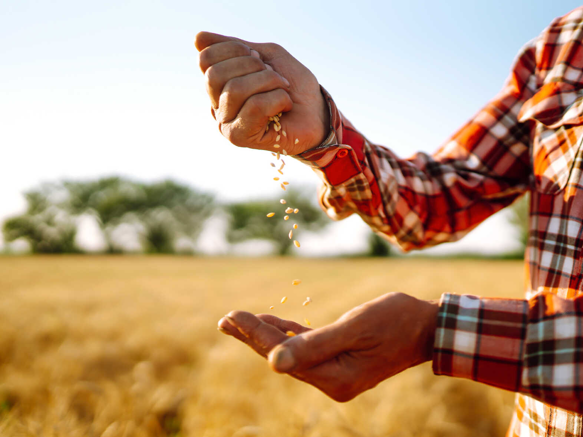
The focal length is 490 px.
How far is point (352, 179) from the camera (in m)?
0.551
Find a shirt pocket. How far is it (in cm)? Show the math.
Location: (558, 130)
Edges: (543, 193), (570, 85)
Size in the image = sqrt((570 - 543)^2 + (193 - 85)^2) = 111 px
Physical size: about 12.5 cm
Distance from the camera = focal length * physical size / size in the image = 490 * 12.5 / 111 = 55.2 cm
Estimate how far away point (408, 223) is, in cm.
62.4
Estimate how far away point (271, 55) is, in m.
0.484
